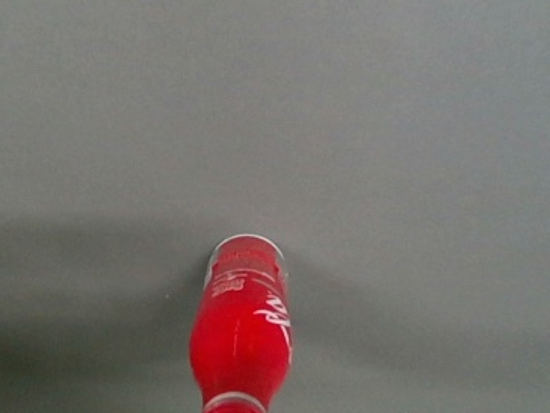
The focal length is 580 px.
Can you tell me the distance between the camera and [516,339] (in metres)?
0.414

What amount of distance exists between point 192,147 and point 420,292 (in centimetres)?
18.2

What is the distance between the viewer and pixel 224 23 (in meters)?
0.346

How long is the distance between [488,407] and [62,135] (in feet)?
1.163

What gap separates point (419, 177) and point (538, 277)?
11.2cm

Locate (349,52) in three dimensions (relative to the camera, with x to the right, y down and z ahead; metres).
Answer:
(0.044, -0.092, 0.354)

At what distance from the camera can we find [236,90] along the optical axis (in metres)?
0.357

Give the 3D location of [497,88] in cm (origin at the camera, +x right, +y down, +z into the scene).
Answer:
(13.5, -7.2, 36.4)

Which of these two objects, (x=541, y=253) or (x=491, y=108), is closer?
(x=491, y=108)

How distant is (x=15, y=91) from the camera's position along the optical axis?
0.350m

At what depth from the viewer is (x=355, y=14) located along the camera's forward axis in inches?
13.69

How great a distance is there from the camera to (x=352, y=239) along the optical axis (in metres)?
0.387

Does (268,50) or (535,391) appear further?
(535,391)

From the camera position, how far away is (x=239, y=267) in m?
0.309

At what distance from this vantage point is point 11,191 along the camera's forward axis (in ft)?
1.207

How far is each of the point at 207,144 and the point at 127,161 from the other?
52 millimetres

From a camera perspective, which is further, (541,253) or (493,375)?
(493,375)
